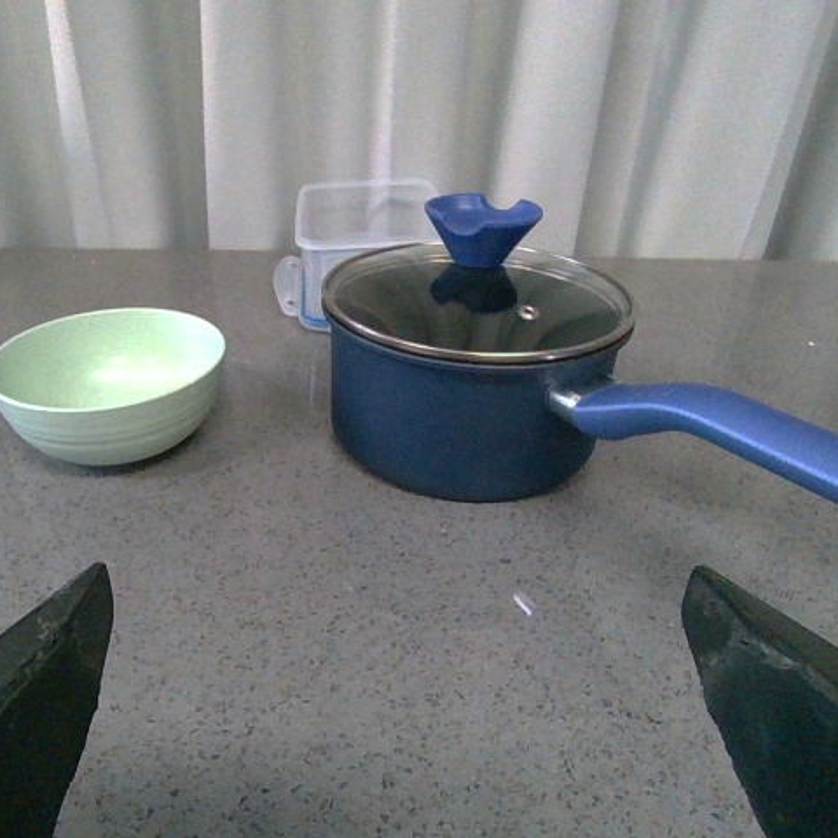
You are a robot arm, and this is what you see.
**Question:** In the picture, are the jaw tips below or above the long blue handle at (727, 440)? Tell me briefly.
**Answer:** In the picture, the jaw tips are below the long blue handle at (727, 440).

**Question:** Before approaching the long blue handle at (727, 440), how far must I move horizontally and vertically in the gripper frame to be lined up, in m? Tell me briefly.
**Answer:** Move the gripper 0.14 m right and 0.07 m down.

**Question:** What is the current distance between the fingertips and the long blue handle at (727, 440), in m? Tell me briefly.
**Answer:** I'd put it at 0.22 m.

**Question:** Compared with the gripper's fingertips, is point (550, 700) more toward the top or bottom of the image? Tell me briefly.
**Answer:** Point (550, 700) is closer to the bottom edge than the gripper's fingertips.

